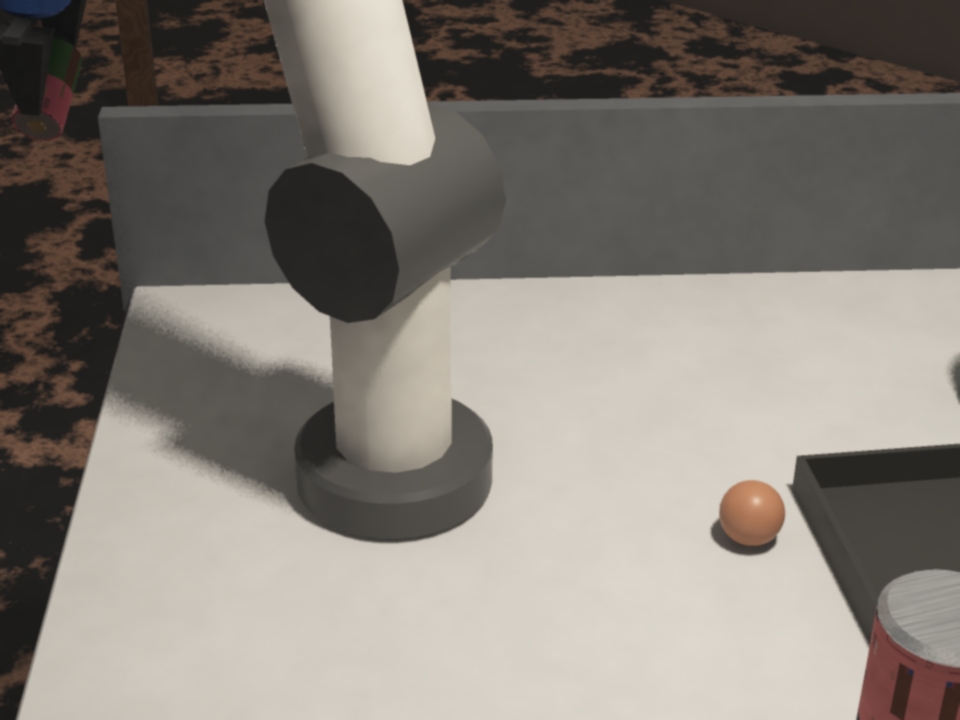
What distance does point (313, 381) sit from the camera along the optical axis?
110.1cm

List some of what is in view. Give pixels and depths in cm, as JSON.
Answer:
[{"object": "battery", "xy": [53, 94], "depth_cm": 100.8}]

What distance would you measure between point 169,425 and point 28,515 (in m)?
1.223

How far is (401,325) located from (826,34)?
10.187 feet

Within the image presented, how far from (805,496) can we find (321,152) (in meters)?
0.371

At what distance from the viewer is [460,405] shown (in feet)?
3.321

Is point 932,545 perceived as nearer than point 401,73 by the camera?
No

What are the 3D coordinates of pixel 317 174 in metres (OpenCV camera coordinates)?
(-0.088, -0.101, 0.840)

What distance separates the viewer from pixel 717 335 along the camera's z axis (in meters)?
1.157

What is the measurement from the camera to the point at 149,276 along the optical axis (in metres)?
1.211

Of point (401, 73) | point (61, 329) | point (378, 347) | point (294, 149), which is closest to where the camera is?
point (401, 73)

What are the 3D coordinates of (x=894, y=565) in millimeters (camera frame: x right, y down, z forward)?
(248, 123, 926)

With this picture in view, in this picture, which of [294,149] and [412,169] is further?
[294,149]

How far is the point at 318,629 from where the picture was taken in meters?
0.880

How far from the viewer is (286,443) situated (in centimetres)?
103.5

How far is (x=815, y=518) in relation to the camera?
0.951 metres

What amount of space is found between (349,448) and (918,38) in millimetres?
2987

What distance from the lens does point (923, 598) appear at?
0.720 meters
